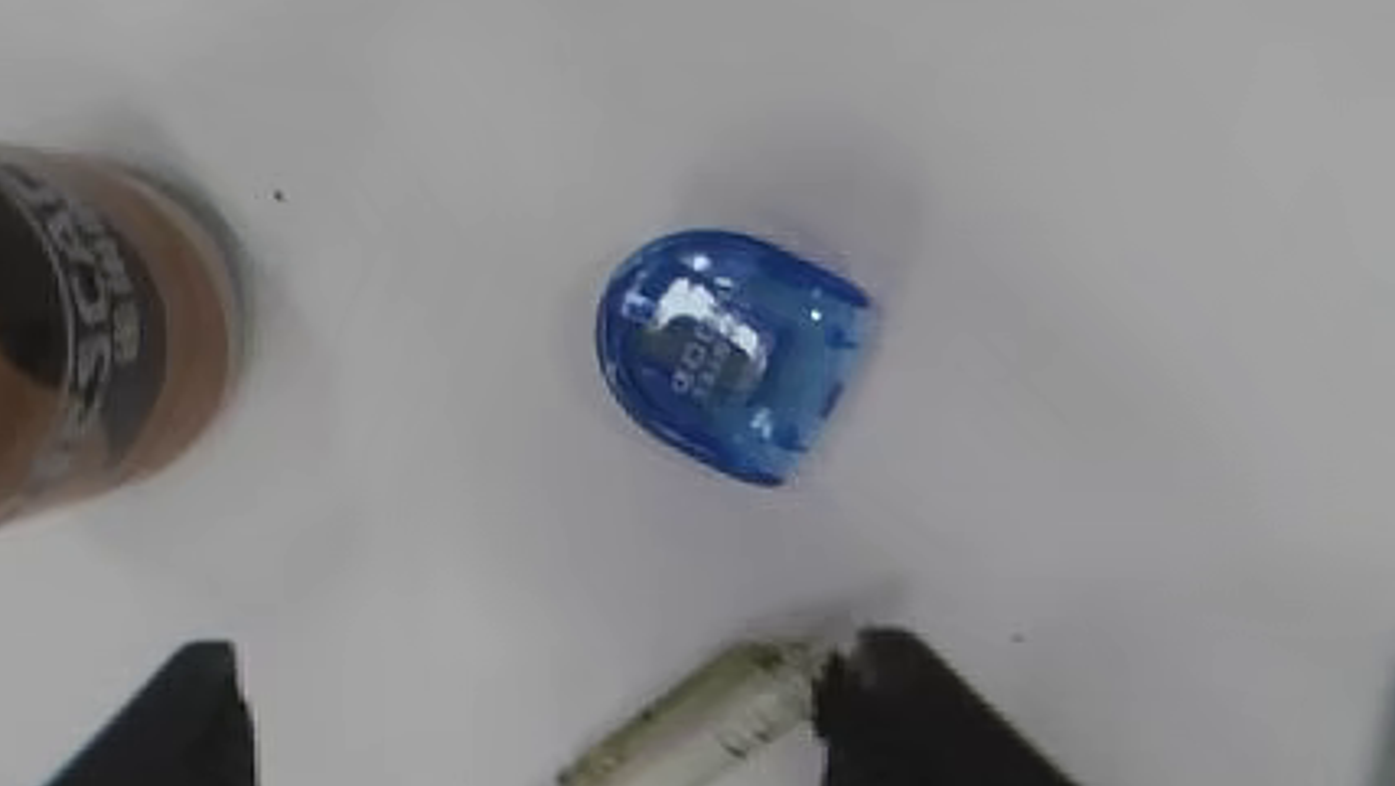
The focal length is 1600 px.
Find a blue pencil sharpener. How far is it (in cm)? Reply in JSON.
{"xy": [728, 340], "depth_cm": 25.0}
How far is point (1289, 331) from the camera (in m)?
0.252
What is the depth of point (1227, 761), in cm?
25.6
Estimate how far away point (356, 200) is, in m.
0.282
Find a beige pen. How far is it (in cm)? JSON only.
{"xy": [751, 693], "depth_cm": 26.1}
